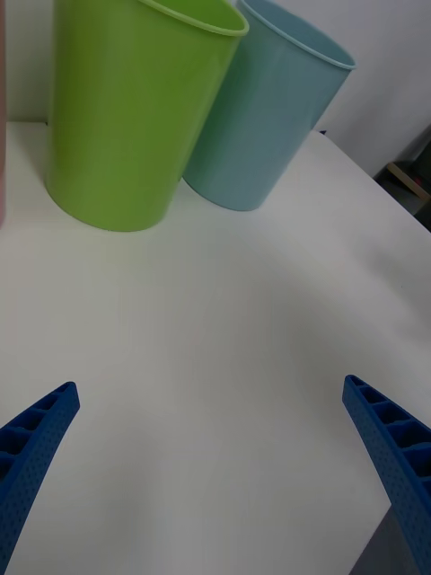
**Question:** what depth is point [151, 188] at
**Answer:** 37.9 centimeters

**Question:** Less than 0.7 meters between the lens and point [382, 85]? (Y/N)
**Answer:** N

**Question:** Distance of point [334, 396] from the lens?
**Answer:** 38.6 centimeters

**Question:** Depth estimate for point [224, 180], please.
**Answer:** 49.2 centimeters

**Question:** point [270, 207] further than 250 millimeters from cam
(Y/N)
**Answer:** Y

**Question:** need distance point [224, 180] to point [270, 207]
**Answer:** 12.1 centimeters

